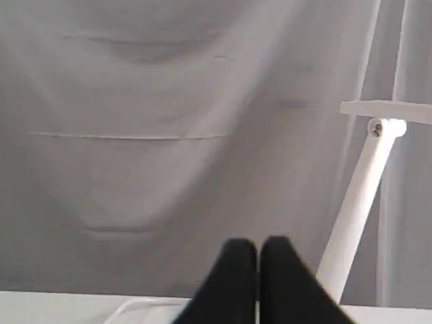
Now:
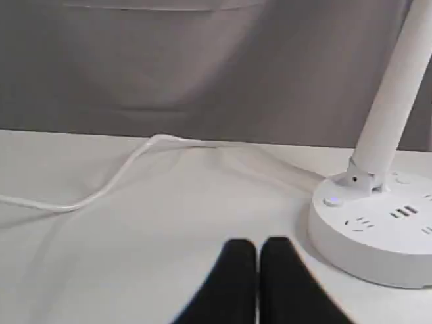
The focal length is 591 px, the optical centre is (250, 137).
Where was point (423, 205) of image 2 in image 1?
out of view
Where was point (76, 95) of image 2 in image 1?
[46, 217]
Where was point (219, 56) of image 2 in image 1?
[184, 181]
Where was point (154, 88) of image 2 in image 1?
[121, 211]
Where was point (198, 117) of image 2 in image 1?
[163, 238]
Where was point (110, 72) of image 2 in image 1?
[80, 196]
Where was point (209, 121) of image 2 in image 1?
[173, 242]
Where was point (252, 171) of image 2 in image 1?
out of view
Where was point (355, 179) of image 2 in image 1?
out of view
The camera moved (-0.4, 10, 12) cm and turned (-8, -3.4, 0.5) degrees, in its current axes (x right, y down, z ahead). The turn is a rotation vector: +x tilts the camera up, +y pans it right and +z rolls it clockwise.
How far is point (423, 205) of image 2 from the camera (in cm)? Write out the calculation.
In image 1: out of view, so can't triangulate
Depth by eye ≈ 52.7 cm
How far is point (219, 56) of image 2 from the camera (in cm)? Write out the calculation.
In image 1: (184, 181)
Lens distortion: small
With the camera's turn undone = (184, 181) rotated by (8, 3.4, -0.5) degrees = (219, 99)
Parallax in y = 99 - 56 = 43 px
Pixels from centre = 99 - 137 = -38 px
Depth = (focal length · move down - pixels from centre · move ahead) / parallax = (591 · 10 - (-38) · 12) / 43 = (5910 - (-456)) / 43 = 6366 / 43 = 148.0 cm
